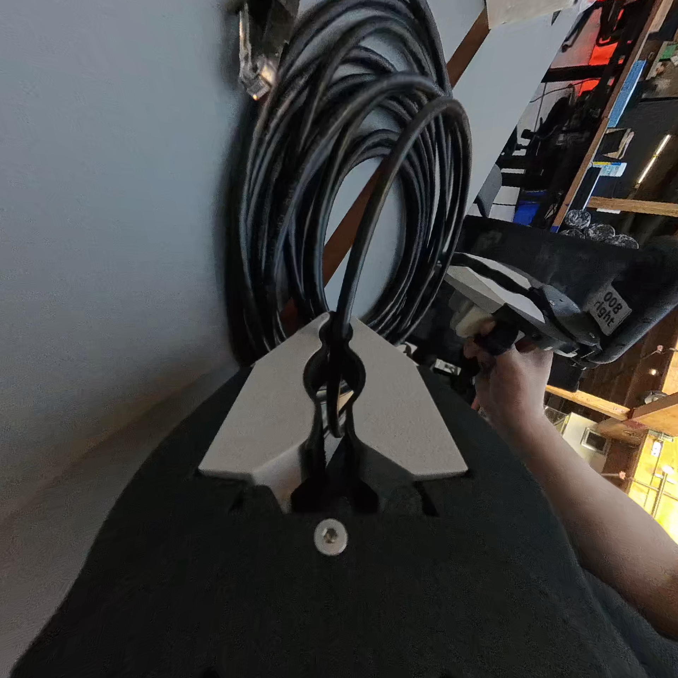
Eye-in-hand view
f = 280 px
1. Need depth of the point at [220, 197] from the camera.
0.102 meters from the camera.
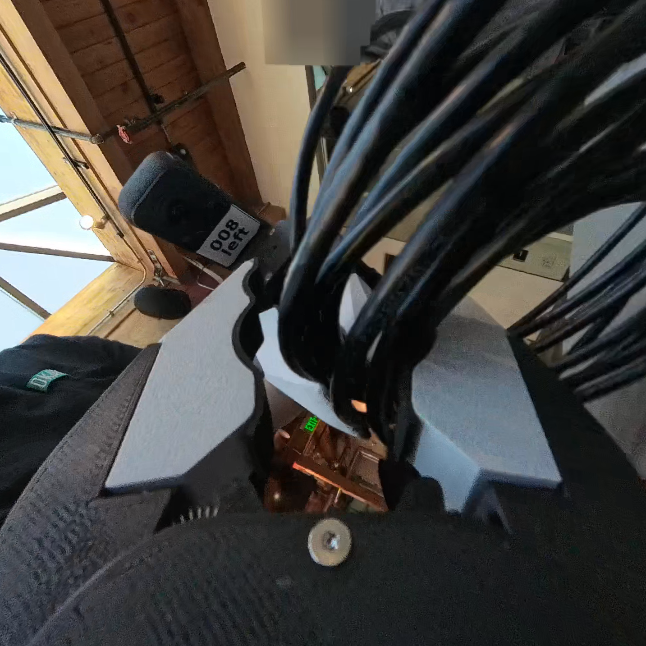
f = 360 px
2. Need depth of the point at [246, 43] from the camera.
2.564 meters from the camera.
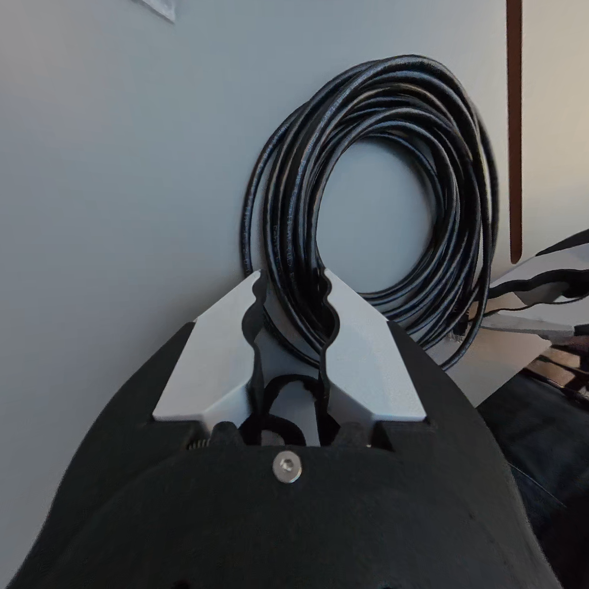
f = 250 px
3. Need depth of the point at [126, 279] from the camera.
0.132 meters from the camera.
